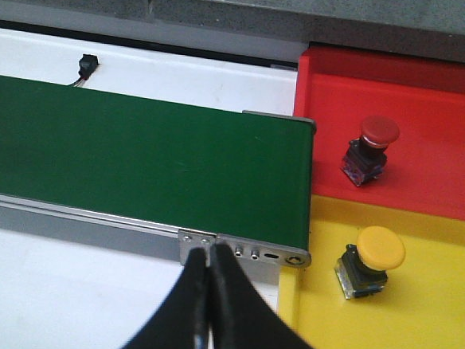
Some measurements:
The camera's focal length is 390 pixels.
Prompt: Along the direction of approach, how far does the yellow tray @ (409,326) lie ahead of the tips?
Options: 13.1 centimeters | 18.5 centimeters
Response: 18.5 centimeters

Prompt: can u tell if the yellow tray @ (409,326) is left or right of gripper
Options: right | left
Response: right

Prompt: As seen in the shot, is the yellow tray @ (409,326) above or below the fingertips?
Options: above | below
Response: below

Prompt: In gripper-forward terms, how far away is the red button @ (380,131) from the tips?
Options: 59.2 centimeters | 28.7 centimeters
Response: 28.7 centimeters

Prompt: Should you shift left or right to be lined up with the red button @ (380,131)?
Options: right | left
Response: right

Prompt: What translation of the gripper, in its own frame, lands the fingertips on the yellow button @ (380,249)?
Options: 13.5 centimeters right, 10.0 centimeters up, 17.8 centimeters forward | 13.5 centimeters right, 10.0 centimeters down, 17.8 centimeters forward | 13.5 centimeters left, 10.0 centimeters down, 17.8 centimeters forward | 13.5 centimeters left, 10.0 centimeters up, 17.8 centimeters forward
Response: 13.5 centimeters right, 10.0 centimeters down, 17.8 centimeters forward

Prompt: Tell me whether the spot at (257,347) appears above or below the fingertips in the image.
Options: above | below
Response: below

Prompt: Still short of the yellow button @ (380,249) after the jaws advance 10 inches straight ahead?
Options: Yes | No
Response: No

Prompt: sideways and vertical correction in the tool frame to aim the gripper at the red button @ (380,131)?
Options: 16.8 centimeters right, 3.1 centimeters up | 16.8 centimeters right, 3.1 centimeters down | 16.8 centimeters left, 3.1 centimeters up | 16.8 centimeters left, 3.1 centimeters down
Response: 16.8 centimeters right, 3.1 centimeters down

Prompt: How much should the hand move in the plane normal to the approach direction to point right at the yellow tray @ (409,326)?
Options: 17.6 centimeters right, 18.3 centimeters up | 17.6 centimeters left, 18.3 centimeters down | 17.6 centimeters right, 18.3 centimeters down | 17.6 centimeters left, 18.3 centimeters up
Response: 17.6 centimeters right, 18.3 centimeters down

